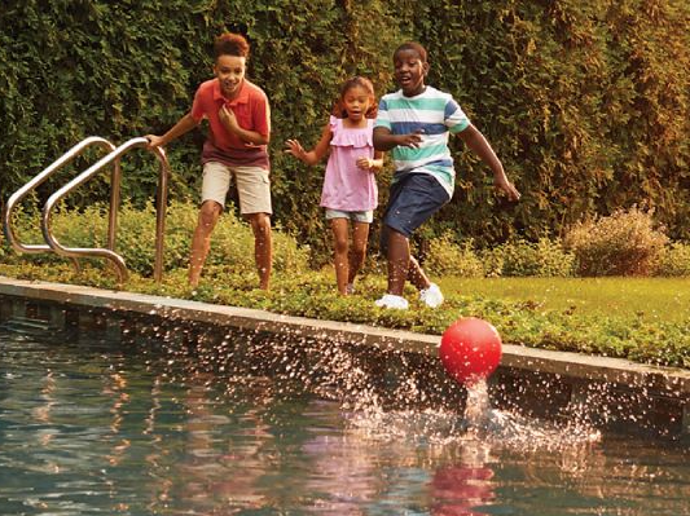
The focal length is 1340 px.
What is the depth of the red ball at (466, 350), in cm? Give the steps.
Endpoints: (470, 317), (470, 381)
Real size ≈ 28.9 cm
Size in pixels = 381 − 317 = 64 px
Distance from the camera = focal length × real size / size in pixels = 1340 × 28.9 / 64 = 605.1 cm
